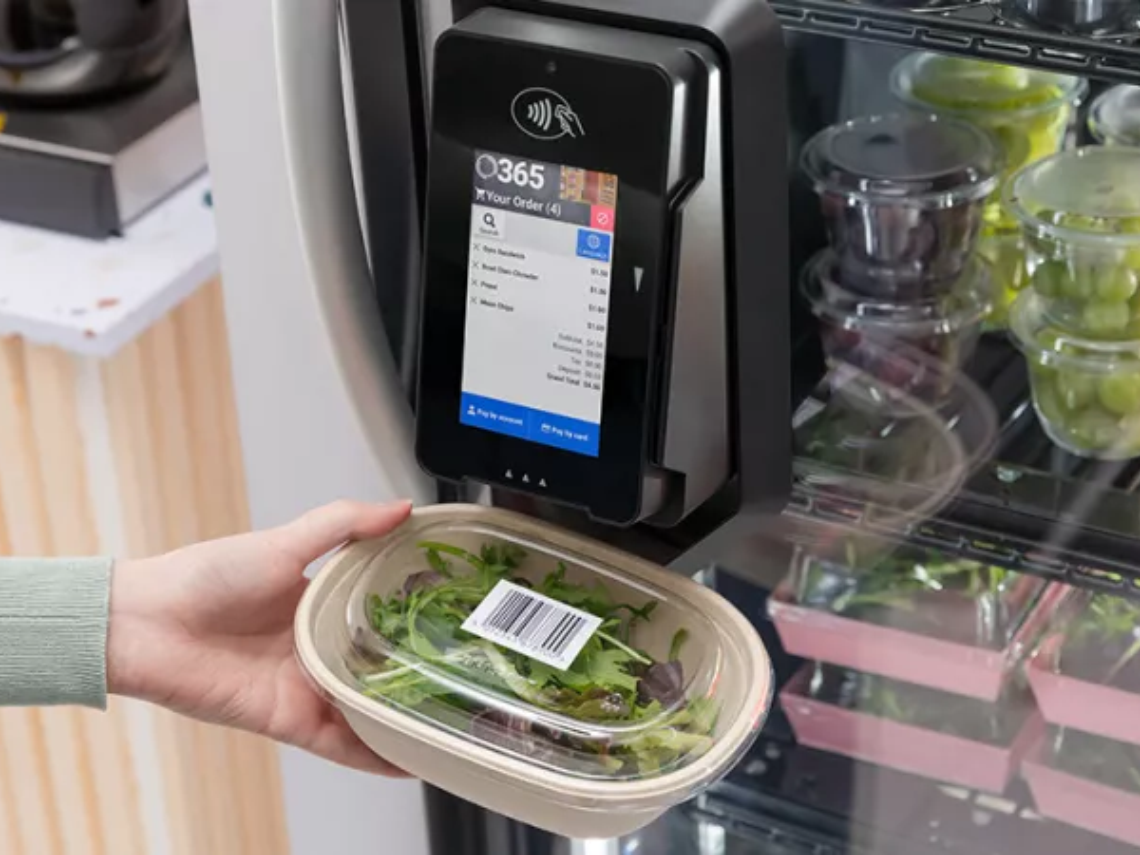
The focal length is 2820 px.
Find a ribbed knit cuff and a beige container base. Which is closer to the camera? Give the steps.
Ribbed knit cuff: pixel (0, 633), depth ≈ 132.4 cm
Beige container base: pixel (515, 772), depth ≈ 118.0 cm
Depths: 118.0 < 132.4
Closer to the camera: beige container base
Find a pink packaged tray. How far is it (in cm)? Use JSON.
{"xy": [905, 741], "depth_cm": 150.7}
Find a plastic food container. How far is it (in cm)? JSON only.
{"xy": [512, 673], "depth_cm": 121.8}
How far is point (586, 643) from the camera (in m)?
1.219
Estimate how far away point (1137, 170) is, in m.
1.329
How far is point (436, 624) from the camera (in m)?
1.243
